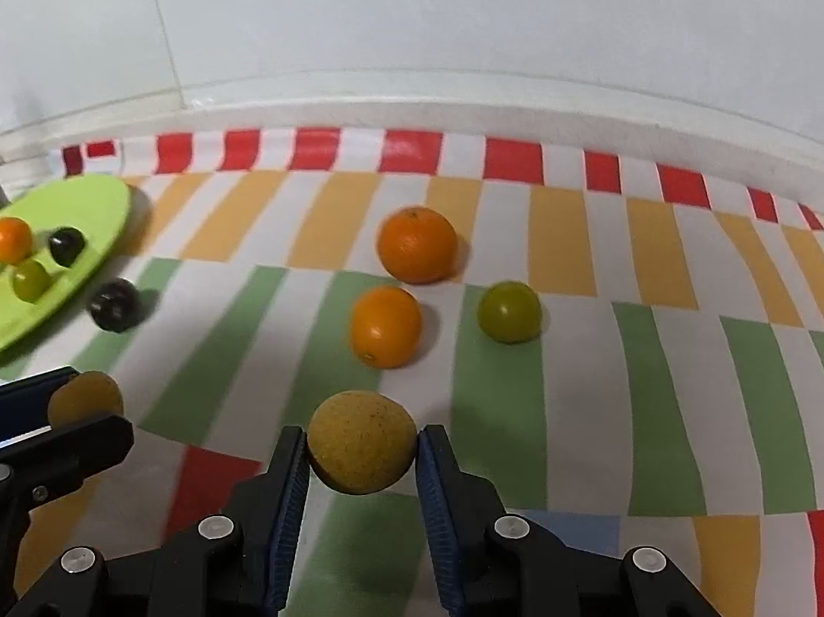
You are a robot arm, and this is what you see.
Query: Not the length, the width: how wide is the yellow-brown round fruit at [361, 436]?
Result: 0.027 meters
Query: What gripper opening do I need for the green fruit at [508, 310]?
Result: 0.029 meters
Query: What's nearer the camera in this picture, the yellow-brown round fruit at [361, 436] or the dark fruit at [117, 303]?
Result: the yellow-brown round fruit
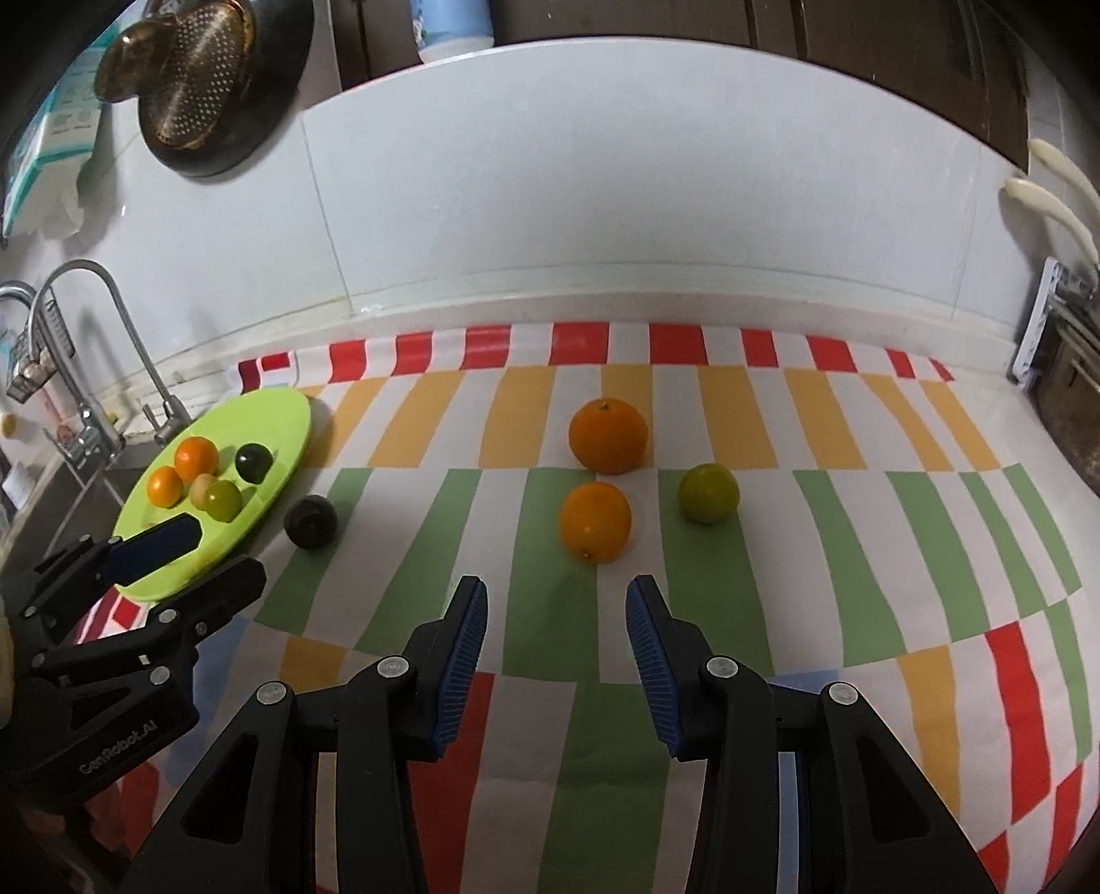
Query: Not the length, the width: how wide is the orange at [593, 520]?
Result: 0.031 meters
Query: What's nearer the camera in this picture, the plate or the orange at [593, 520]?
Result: the orange
